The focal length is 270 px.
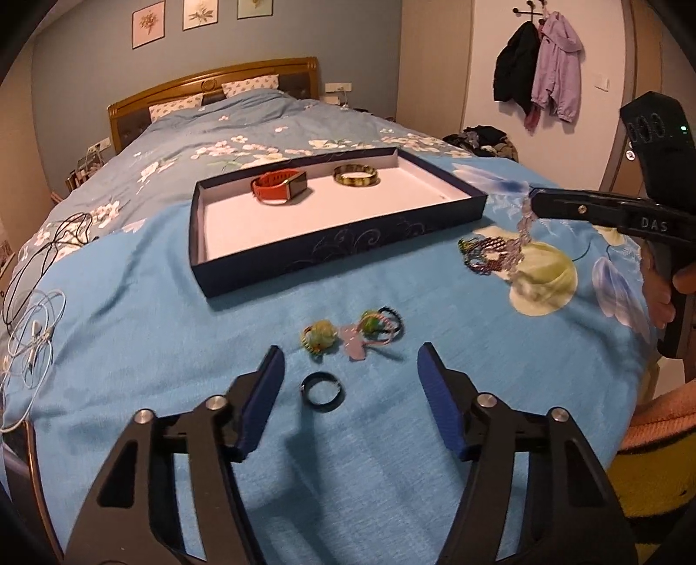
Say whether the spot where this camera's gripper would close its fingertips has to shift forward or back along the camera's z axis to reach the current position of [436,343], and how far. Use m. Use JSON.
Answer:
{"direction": "forward", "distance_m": 0.030}

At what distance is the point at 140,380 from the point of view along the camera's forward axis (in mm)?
125

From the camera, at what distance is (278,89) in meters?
1.649

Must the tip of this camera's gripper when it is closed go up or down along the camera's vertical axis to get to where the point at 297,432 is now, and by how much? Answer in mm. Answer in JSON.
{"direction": "down", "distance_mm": 42}

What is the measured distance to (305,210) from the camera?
0.910 feet

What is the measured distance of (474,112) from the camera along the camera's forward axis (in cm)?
155.7

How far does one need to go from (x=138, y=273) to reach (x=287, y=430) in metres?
0.205

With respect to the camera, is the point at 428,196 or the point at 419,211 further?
the point at 428,196

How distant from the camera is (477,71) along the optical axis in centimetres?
134.2

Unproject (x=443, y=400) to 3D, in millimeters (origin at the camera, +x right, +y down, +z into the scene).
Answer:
(33, 43, 84)

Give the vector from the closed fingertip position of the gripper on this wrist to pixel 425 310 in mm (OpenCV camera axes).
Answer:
(52, -14, 50)

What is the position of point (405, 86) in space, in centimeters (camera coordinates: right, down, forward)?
(52.5, -188.6, 206.9)

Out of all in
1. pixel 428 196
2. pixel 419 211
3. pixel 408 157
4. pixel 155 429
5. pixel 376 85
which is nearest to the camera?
pixel 155 429

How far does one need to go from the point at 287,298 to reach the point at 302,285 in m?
0.016

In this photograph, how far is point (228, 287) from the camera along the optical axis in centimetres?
18.5

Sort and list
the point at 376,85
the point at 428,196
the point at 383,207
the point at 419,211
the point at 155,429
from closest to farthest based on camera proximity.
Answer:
the point at 155,429, the point at 419,211, the point at 383,207, the point at 428,196, the point at 376,85

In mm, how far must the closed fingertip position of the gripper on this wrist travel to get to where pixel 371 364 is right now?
26

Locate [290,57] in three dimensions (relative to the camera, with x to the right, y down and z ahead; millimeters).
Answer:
(-501, -1852, 1605)

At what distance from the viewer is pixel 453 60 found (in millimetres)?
1459

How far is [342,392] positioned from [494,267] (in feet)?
0.565

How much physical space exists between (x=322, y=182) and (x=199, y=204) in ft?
0.522

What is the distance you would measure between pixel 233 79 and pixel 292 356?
225.7cm

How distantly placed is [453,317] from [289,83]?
226.5 centimetres

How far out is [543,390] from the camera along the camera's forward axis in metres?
0.129

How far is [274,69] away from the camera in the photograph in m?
1.580

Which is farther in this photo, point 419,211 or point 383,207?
point 383,207

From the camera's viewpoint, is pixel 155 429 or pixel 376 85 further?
pixel 376 85
